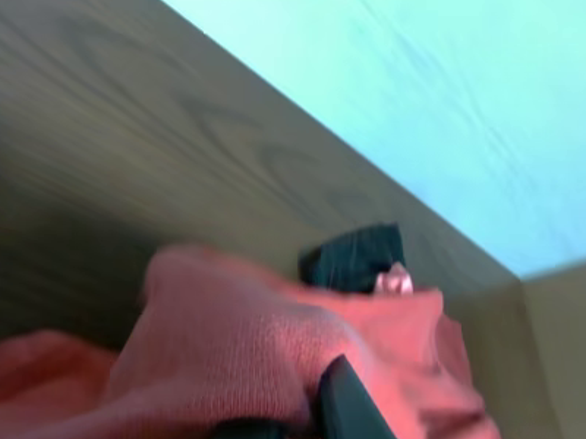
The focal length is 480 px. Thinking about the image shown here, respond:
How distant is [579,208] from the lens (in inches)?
31.17

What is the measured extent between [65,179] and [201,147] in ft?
0.434

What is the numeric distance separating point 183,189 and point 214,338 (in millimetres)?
307

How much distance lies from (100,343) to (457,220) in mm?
669

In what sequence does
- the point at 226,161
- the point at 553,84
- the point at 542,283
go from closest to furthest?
the point at 226,161 → the point at 553,84 → the point at 542,283

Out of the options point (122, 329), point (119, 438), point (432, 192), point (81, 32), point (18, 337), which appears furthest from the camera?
point (432, 192)

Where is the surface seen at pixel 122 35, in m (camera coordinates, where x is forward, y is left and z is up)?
(0.387, 0.140, 0.151)

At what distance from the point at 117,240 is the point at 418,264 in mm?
467

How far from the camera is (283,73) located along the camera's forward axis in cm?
52.4

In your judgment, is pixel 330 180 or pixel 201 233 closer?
pixel 201 233

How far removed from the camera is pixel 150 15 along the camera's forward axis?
421mm

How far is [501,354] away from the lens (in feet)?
2.644

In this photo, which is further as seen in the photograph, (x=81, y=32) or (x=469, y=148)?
(x=469, y=148)

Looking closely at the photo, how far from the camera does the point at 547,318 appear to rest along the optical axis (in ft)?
3.218

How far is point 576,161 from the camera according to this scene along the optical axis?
67.6 centimetres

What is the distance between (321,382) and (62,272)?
24.9 centimetres

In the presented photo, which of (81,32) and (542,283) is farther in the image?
(542,283)

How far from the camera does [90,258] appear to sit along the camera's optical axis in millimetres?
300

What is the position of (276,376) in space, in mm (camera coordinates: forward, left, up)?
(76, 3, -25)

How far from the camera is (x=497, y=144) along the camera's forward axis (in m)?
0.639

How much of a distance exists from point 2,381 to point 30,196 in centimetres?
10.6

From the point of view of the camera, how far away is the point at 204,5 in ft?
1.469

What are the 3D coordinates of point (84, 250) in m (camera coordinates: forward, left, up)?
(0.298, 0.129, -0.019)
